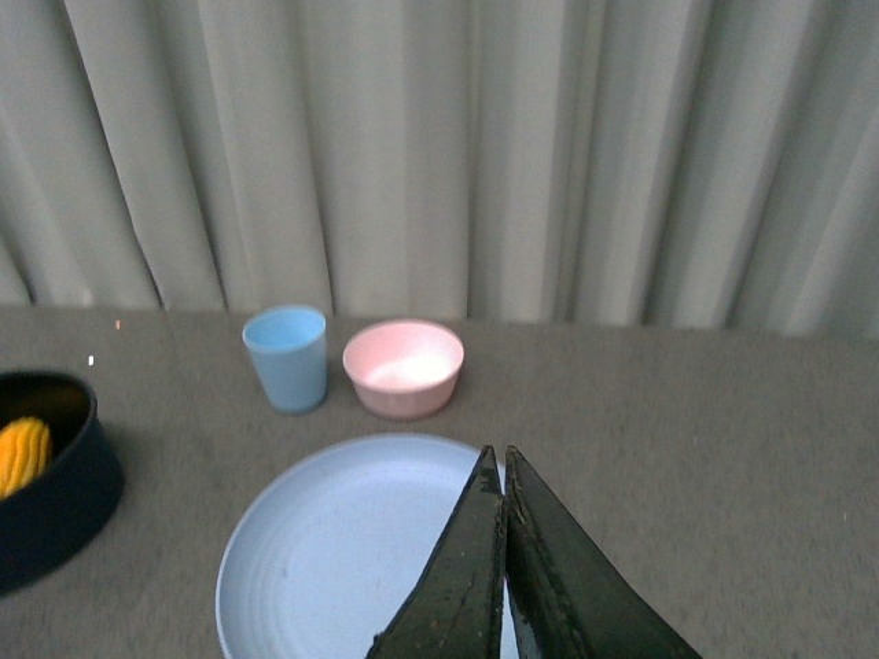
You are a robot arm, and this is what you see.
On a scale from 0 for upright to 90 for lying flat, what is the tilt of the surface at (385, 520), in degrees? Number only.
89

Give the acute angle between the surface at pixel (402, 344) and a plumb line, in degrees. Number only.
28

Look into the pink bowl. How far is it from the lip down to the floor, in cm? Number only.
4.3

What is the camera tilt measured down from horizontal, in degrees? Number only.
31

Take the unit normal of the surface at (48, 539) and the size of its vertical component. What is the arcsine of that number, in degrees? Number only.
6

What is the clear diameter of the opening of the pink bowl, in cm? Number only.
11.4

